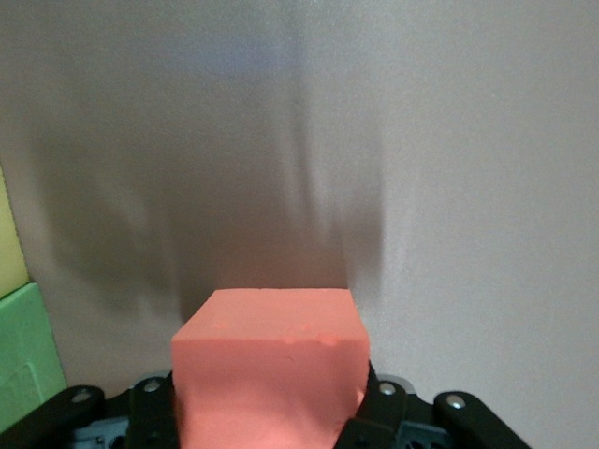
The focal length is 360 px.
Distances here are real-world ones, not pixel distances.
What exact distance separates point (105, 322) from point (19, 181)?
70 mm

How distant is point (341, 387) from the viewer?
0.361ft

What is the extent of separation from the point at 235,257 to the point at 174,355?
0.189ft

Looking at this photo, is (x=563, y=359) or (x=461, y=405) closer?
(x=461, y=405)

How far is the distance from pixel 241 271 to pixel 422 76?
0.367 feet

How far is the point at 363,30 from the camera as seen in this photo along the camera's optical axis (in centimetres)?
14.0

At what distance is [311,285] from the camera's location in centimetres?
16.5

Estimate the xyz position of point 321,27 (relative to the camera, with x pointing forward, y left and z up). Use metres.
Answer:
(0.139, -0.007, 0.078)

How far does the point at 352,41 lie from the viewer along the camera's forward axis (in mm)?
141

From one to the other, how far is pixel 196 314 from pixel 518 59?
160mm

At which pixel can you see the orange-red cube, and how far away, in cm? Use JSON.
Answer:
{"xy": [269, 373], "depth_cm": 10.9}

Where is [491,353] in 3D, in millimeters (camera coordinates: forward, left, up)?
(179, -94, -62)

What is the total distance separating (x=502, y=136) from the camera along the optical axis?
152mm

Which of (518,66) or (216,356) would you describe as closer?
(216,356)

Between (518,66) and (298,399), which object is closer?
(298,399)

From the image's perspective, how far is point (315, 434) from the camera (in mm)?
111

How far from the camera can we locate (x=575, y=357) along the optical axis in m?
0.18

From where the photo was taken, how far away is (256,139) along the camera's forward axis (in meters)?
0.15
